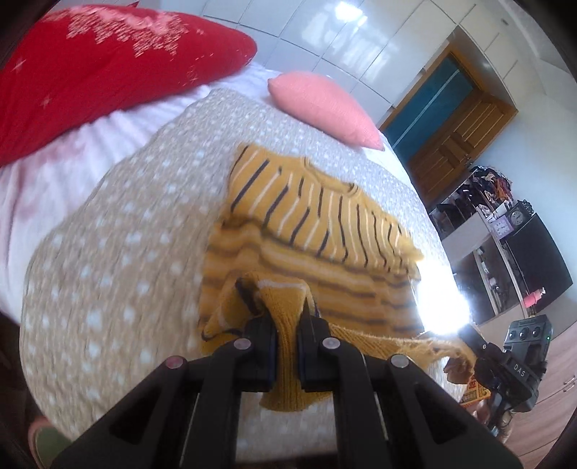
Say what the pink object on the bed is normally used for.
Resting your head on
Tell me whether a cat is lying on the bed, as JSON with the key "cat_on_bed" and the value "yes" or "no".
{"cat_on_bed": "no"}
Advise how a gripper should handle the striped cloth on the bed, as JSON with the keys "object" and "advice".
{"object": "striped cloth", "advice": "Pinch a fold or edge gently and lift slowly so it does not snag or drag the bedding."}
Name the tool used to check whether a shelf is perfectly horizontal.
A spirit level
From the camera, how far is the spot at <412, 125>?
2.519 m.
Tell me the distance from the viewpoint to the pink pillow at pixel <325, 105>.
0.540 m.
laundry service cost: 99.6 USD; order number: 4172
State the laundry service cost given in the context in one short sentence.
The laundry service cost is 99.6 USD.
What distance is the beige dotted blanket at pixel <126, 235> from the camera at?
0.186 m.
